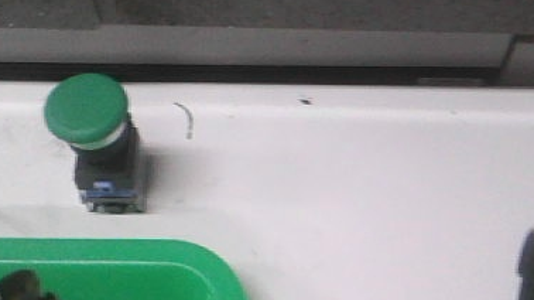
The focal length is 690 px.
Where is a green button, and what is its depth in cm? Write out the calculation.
Pixel: (86, 106)
Edges: (44, 108), (127, 108)
Apparent size = 127 − 44 = 83 px
Actual size ≈ 3.7 cm
Depth = focal length × actual size / apparent size = 690 × 3.7 / 83 = 30.8 cm
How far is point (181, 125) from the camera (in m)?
0.40
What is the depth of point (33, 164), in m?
0.38
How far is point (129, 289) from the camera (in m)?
0.32
